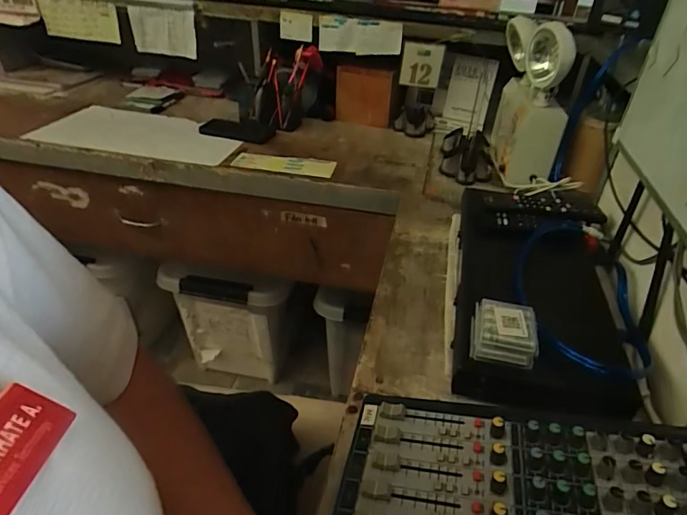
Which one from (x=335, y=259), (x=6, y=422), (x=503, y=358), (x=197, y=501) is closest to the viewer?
(x=6, y=422)

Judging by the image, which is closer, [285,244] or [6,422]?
[6,422]

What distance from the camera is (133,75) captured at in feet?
4.443

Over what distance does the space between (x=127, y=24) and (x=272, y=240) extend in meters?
0.689

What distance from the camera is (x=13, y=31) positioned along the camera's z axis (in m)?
1.315

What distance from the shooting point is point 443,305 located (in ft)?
1.996

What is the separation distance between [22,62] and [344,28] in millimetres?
964

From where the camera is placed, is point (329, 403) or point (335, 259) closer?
point (329, 403)

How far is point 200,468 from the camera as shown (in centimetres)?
29.4

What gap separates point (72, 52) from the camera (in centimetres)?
134.3

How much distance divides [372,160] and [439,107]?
31.1 centimetres

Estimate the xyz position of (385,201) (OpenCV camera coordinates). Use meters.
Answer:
(0.084, -0.112, 0.898)

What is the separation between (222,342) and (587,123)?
3.797ft

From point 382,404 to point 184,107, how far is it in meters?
1.062

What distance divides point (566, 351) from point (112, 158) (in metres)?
0.950

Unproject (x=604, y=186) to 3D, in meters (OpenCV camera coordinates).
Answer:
(0.474, -0.129, 0.796)

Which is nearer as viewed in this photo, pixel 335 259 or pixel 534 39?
pixel 534 39

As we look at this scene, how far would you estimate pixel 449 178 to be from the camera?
3.054ft

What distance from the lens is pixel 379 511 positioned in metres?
0.344

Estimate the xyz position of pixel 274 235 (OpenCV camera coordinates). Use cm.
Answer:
(-15.2, -4.9, 102.1)

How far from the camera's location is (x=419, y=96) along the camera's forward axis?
1.180 meters

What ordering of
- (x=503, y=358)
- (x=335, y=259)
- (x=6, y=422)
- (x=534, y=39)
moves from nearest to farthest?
(x=6, y=422)
(x=503, y=358)
(x=534, y=39)
(x=335, y=259)

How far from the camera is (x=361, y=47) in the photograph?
105.6cm
